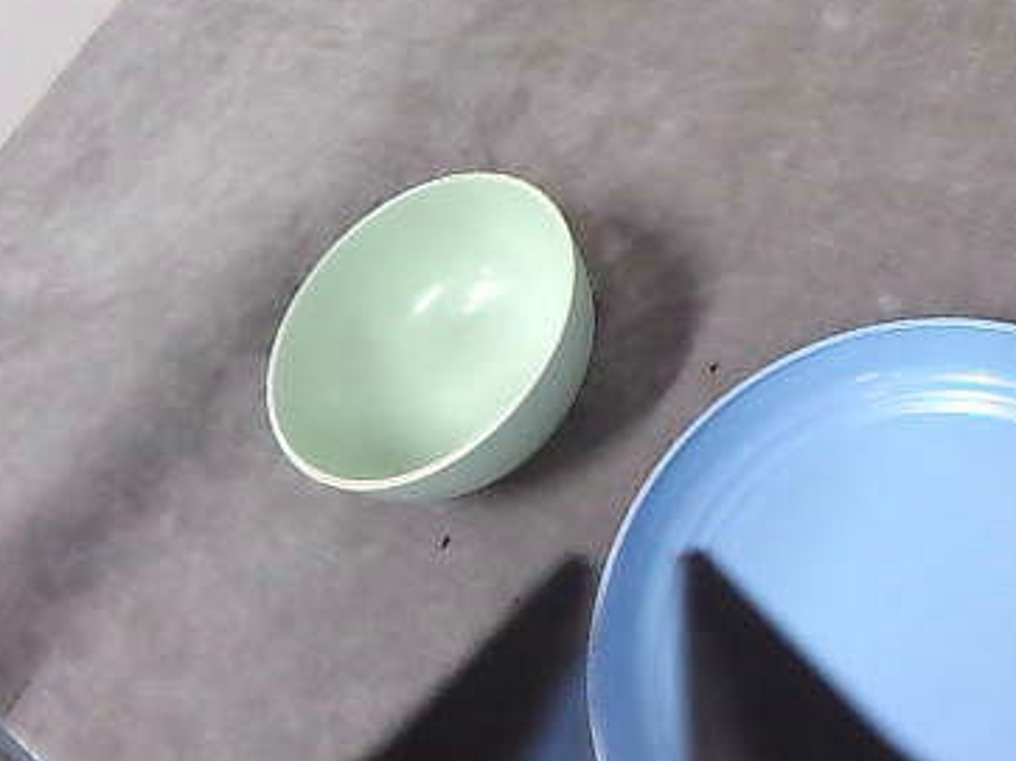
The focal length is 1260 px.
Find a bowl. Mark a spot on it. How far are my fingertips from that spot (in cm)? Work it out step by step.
Where the fingertips would meet: at (641, 595), depth ≈ 12.3 cm
Bowl: at (428, 335), depth ≈ 53.4 cm
Forward = object depth − fingertip depth = 53.4 − 12.3 = 41.1 cm
Right of the fingertips ≈ -8.7 cm
Down from the fingertips ≈ -1.1 cm
Straight-line distance = √(forward² + right² + down²) = √(41.1² + (-8.7)² + (-1.1)²) = 42.0 cm
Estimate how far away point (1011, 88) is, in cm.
47.1
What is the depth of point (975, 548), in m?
0.39
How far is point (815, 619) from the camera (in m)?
0.39
